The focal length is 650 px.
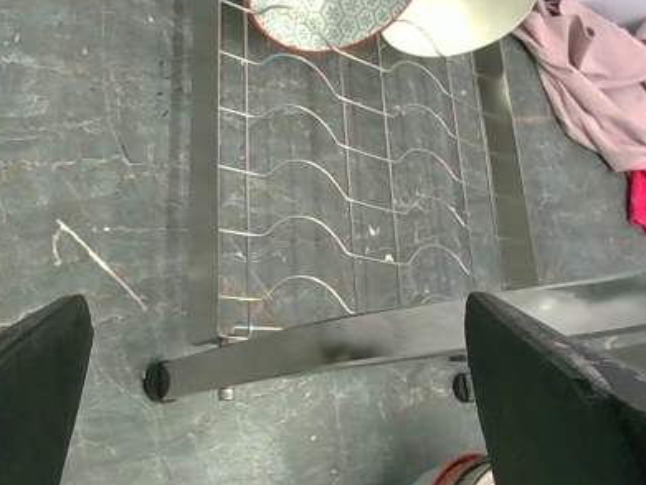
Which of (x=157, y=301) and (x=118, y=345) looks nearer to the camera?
(x=118, y=345)

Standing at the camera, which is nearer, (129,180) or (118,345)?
(118,345)

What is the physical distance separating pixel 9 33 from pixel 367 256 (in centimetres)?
28.3

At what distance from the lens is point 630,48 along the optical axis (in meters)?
0.83

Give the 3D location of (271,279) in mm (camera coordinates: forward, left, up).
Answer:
(424, 34, -24)

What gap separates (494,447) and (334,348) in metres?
0.13

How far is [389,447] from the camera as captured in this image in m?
0.45

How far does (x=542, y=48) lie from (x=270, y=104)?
16.19 inches

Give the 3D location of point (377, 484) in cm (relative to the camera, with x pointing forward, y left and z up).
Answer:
(43.8, -3.6, -16.2)

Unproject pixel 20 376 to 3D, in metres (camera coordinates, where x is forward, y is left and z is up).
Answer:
(0.106, 0.051, -0.023)

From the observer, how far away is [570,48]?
759mm

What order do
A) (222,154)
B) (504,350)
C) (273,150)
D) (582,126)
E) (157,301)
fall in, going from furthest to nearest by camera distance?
(582,126), (273,150), (222,154), (157,301), (504,350)

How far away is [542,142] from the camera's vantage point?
0.72m

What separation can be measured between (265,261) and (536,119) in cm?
42.9

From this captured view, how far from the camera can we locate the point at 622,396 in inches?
3.48

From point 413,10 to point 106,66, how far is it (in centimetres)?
25.2

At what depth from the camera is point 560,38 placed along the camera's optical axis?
744 mm

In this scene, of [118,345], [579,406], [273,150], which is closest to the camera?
[579,406]

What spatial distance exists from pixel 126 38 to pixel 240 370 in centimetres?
23.1

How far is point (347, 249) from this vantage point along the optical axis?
0.48 metres

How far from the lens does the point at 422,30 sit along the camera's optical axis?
0.53 meters

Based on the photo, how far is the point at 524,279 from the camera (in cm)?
55.8
